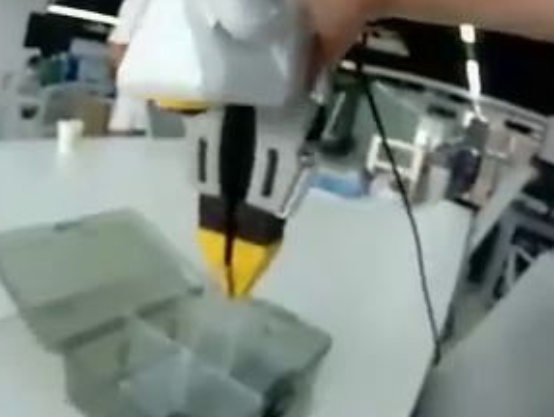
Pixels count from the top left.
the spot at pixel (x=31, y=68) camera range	330 centimetres.
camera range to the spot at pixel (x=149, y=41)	15 centimetres.
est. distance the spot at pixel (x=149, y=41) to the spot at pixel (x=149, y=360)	20 centimetres.
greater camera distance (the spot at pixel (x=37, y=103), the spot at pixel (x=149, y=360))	The spot at pixel (x=37, y=103).
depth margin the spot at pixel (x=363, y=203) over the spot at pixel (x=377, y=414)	86 centimetres.
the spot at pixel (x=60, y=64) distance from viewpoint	342 centimetres.
